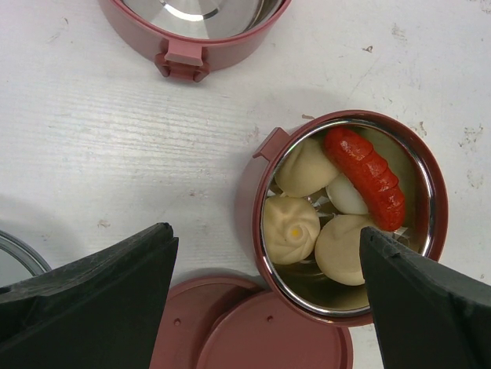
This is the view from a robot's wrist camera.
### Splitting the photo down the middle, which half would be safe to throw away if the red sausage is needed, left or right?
Left

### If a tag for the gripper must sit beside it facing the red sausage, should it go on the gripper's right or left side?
Right

